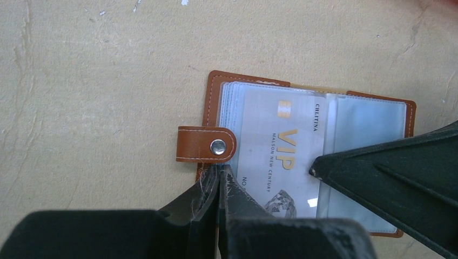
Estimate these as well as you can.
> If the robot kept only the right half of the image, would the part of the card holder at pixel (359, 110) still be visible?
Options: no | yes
yes
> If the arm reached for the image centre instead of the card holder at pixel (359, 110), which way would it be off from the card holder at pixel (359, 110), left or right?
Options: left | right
left
